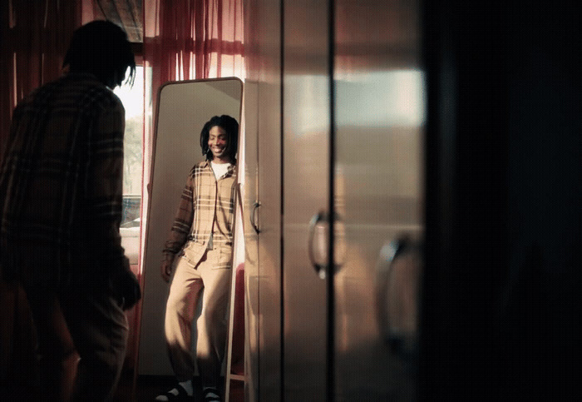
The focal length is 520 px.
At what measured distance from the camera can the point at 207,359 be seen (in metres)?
2.17

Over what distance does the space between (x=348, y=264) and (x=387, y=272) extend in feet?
0.63

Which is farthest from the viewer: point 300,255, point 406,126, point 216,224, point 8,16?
point 8,16

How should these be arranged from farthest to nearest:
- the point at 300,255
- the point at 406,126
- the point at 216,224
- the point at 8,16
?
the point at 8,16 → the point at 216,224 → the point at 300,255 → the point at 406,126

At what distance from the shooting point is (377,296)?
598 millimetres

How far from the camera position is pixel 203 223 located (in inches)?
89.0

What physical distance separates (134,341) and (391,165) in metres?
2.51

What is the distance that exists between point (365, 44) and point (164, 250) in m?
1.86

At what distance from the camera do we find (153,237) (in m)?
2.47

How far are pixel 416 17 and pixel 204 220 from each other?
1853mm

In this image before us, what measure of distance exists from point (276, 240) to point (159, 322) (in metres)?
1.33

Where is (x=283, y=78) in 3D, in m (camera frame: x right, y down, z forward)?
(-0.02, -0.30, 1.26)

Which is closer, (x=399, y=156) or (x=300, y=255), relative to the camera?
(x=399, y=156)

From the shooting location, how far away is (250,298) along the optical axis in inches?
81.2

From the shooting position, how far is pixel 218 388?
7.19 ft

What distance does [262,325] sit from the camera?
1.66m

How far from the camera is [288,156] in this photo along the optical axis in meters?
1.16

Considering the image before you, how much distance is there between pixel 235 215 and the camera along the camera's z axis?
223 cm

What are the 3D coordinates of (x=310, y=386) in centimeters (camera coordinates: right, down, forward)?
(4, 33, 93)

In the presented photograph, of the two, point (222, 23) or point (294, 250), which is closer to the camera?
point (294, 250)

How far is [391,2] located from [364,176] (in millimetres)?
211

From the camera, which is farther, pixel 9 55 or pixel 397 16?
pixel 9 55

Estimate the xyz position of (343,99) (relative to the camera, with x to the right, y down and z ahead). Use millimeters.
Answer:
(77, -149, 756)
